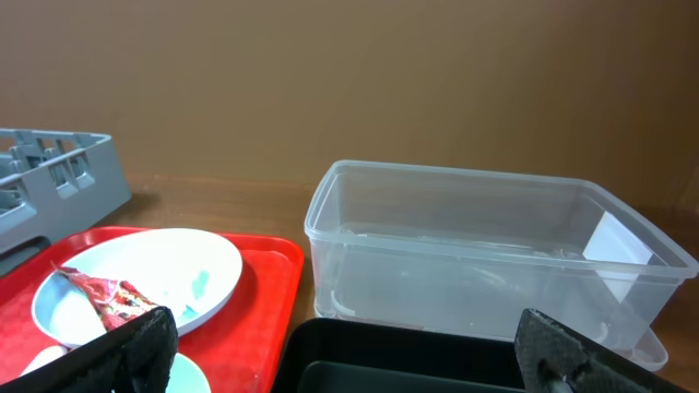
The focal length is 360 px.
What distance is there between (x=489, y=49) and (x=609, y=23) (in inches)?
6.29

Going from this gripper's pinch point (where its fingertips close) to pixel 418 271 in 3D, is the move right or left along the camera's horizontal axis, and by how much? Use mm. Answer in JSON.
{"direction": "right", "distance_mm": 60}

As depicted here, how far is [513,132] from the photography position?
0.568m

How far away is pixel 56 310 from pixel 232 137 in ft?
1.203

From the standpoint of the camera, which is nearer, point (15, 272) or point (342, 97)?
point (15, 272)

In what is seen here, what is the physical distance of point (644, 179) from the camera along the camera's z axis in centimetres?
58.0

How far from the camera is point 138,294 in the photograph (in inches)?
13.50

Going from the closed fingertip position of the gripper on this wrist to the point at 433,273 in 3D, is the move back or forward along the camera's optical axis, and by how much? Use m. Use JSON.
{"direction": "forward", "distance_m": 0.197}

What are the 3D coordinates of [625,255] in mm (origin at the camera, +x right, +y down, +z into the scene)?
(271, 59, 340)

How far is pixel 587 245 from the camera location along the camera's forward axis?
402mm

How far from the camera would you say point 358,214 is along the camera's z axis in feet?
1.571

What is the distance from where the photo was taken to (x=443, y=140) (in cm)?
58.5

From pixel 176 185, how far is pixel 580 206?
0.609m

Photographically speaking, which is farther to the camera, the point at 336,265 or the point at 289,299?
the point at 289,299

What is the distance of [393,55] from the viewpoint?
53.4cm

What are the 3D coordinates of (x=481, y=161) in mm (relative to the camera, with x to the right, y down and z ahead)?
(227, -58, 594)

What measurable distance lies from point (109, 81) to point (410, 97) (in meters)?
0.503

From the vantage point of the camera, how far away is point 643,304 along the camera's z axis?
0.284m

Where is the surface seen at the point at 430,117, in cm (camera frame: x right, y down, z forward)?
(13.7, -12.6, 57.1)

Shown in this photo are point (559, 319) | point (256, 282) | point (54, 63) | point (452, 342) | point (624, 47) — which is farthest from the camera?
point (54, 63)

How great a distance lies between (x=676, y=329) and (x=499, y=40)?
407mm

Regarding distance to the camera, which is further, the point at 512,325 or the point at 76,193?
the point at 76,193

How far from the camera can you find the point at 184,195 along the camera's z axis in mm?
580

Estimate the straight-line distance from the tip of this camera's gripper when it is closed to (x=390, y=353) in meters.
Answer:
0.221

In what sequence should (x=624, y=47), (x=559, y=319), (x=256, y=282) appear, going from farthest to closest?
(x=624, y=47)
(x=256, y=282)
(x=559, y=319)

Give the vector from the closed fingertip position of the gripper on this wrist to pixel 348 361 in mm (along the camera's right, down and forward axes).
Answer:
(3, 106, 204)

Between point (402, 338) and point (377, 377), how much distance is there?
0.126 feet
